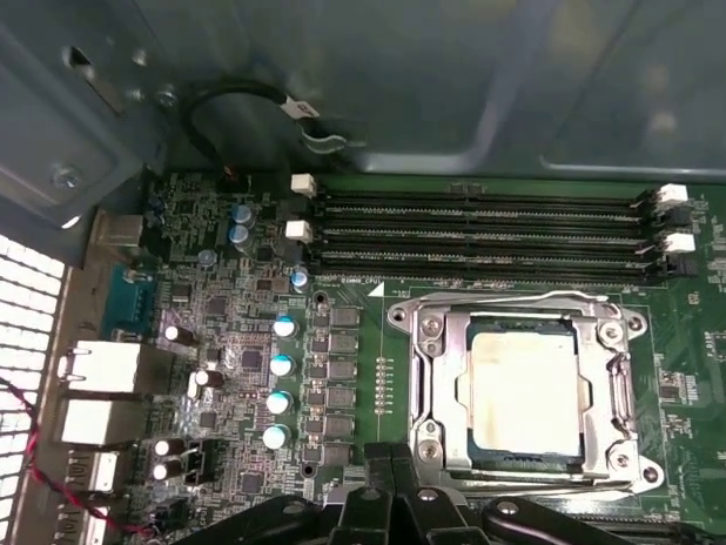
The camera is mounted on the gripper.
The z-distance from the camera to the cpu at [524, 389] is 17.1 cm.
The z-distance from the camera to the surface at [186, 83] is 15.4 cm.
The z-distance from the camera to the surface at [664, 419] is 17.4 cm.
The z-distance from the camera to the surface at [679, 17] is 12.1 cm.
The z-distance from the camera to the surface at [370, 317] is 18.9 cm.
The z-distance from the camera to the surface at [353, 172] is 20.6 cm.
